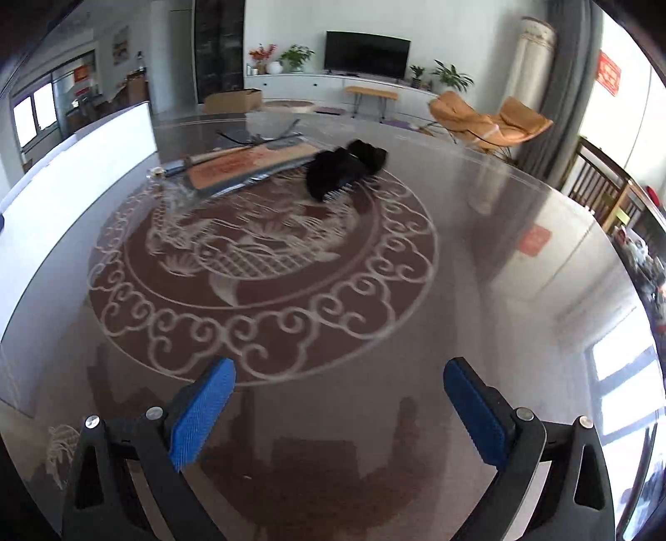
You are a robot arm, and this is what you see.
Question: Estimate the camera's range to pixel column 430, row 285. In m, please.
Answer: Somewhere near 0.176 metres.

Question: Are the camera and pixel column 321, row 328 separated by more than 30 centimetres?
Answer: no

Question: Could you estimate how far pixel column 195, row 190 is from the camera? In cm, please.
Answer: Maybe 24.9 centimetres.

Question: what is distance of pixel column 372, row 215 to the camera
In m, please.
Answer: Its depth is about 0.223 metres.

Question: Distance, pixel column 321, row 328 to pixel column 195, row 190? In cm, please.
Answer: It's about 21.8 centimetres.

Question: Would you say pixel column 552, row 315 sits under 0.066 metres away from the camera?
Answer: no

